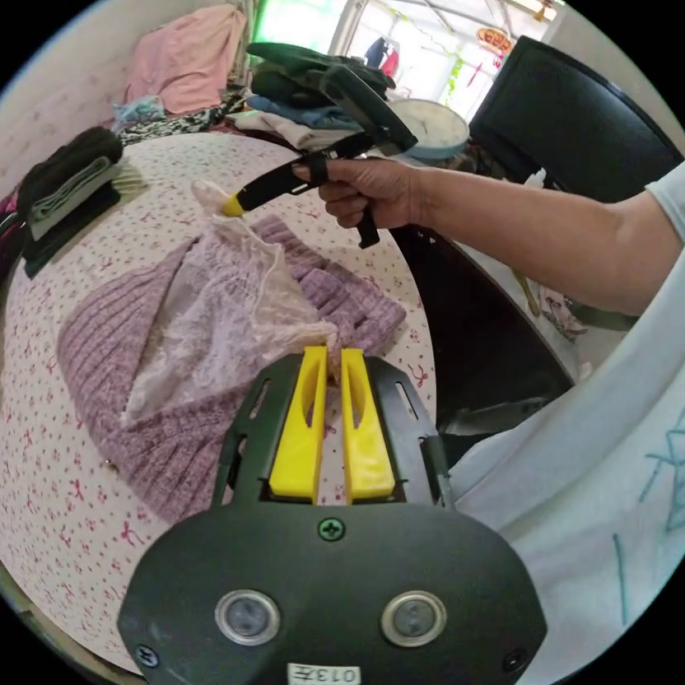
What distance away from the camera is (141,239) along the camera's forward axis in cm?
24.1

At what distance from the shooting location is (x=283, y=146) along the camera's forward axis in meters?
0.44

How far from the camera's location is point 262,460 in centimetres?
6.5

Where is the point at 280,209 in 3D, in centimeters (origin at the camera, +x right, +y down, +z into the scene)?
(-9.7, -21.2, 32.7)

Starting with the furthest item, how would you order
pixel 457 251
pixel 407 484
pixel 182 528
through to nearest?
pixel 457 251
pixel 407 484
pixel 182 528

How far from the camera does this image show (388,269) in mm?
326

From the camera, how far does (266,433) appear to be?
0.07 m

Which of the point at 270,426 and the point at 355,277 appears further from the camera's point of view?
the point at 355,277

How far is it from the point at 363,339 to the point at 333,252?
0.15 meters

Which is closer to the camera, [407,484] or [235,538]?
[235,538]

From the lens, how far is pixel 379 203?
0.23 metres

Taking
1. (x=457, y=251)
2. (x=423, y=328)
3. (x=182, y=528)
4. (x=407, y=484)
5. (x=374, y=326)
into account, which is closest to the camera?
(x=182, y=528)

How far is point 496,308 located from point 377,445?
0.46 m

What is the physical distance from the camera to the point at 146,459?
0.14 meters

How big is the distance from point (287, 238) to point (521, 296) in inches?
17.81

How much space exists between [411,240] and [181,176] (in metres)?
0.48

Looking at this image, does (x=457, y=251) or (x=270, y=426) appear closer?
(x=270, y=426)

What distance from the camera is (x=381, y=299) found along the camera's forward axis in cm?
26.5

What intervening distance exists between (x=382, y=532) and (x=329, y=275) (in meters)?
0.24

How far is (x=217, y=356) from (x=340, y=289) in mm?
143

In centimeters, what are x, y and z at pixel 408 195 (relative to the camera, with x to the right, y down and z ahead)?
(7.1, -15.5, 21.2)

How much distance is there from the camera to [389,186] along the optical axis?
0.20 m

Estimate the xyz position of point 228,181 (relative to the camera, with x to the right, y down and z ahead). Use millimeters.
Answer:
(-204, -295, 333)
